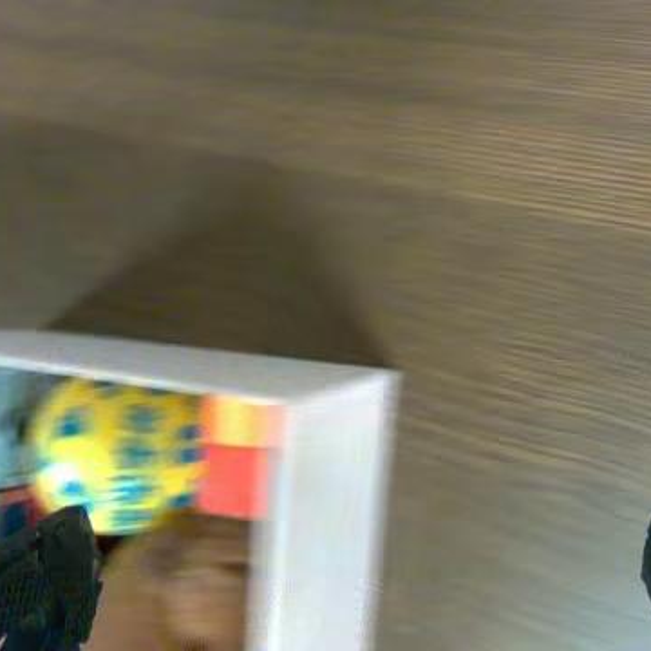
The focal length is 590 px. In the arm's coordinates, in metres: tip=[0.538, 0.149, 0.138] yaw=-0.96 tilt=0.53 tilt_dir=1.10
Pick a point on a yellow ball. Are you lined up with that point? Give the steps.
Yellow ball: at (116, 442)
Where the gripper would land: (475, 424)
Error right in the image ≈ -0.108 m
Error up in the image ≈ -0.001 m
Image right, in the arm's axes = (cos(yaw), sin(yaw)) = (cos(-0.96), sin(-0.96)) = (0.574, -0.819)
Image up, in the arm's axes = (-sin(yaw), cos(yaw)) = (0.819, 0.574)
Move = error right × image right + error up × image up = -0.108 × (0.574, -0.819) + (-0.001) × (0.819, 0.574) = (-0.063, 0.088) m
Target = tip + move = (0.538, 0.149) + (-0.063, 0.088) = (0.475, 0.237) m
Distance to move = √((-0.063)² + 0.088²) = 0.108 m
Lined up (within 0.02 m)? 0.108 ≥ 0.02, so no
